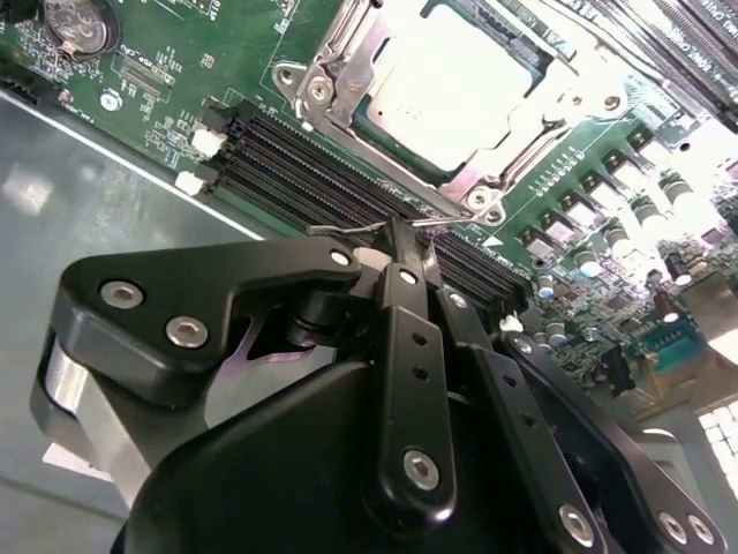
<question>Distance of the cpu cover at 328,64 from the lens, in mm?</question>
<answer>147 mm.</answer>
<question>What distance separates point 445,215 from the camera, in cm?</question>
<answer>18.5 cm.</answer>
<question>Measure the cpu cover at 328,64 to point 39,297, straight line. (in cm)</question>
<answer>11.3 cm.</answer>
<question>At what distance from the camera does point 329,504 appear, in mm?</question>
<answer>61 mm.</answer>
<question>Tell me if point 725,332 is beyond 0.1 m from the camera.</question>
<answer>Yep.</answer>
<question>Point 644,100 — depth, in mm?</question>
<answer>147 mm.</answer>
